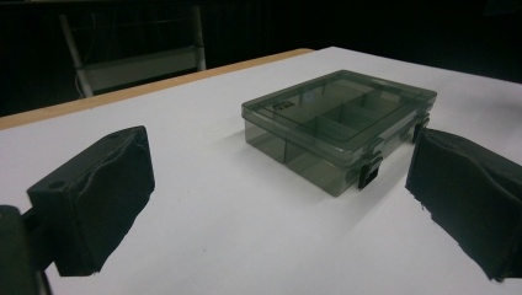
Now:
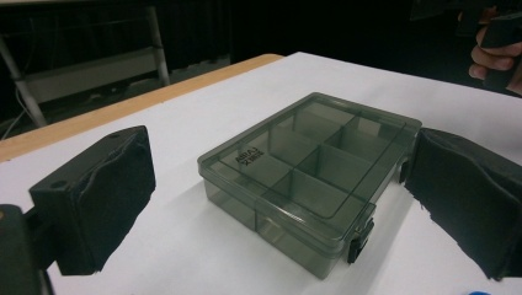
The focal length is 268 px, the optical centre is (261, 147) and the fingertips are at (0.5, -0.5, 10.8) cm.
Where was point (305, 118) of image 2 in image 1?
[333, 87]
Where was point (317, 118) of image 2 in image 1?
[343, 87]
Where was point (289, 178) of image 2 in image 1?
[315, 122]
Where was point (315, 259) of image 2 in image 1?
[333, 182]
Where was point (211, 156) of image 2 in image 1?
[252, 104]
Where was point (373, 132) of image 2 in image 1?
[392, 100]
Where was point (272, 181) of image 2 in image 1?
[302, 121]
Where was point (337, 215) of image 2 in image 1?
[350, 141]
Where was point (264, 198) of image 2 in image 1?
[294, 129]
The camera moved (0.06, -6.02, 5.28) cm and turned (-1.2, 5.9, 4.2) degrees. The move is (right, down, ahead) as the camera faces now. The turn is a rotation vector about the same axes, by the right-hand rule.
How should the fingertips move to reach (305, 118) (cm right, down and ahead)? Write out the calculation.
Match in image 1: (333, 87)
Lens distortion: small
Without the rotation = (333, 87) rotated by (1.2, -5.9, -4.2) degrees = (300, 78)
Disparity in y = 78 - 118 = -40 px
Pixels from centre = 78 - 147 = -69 px
Depth = (focal length × move down - pixels from centre × move ahead) / disparity = (268 × (-6.02) - (-69) × 5.28) / (-40) = (-1613.36 - (-364.32)) / (-40) = -1249.04 / (-40) = 31.2 cm
Right of the camera = (x - centre x) × depth / focal length = (305 - 261) × 31.2 / 268 = 5.1 cm
Down from the camera = (y - centre y) × depth / focal length = (118 - 147) × 31.2 / 268 = -3.4 cm
Offset = (right, down, depth) - fingertips = (5.1, -3.4, 31.2) - (0.5, -0.5, 10.8) = (4.6, -2.9, 20.4) cm
Between the fingers? no
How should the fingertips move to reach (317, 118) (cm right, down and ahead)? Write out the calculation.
Match in image 1: (343, 87)
Lens distortion: small
Without the rotation = (343, 87) rotated by (1.2, -5.9, -4.2) degrees = (309, 78)
Disparity in y = 78 - 118 = -40 px
Pixels from centre = 78 - 147 = -69 px
Depth = (focal length × move down - pixels from centre × move ahead) / disparity = (268 × (-6.02) - (-69) × 5.28) / (-40) = (-1613.36 - (-364.32)) / (-40) = -1249.04 / (-40) = 31.2 cm
Right of the camera = (x - centre x) × depth / focal length = (317 - 261) × 31.2 / 268 = 6.5 cm
Down from the camera = (y - centre y) × depth / focal length = (118 - 147) × 31.2 / 268 = -3.4 cm
Offset = (right, down, depth) - fingertips = (6.5, -3.4, 31.2) - (0.5, -0.5, 10.8) = (6.0, -2.9, 20.4) cm
Between the fingers? no
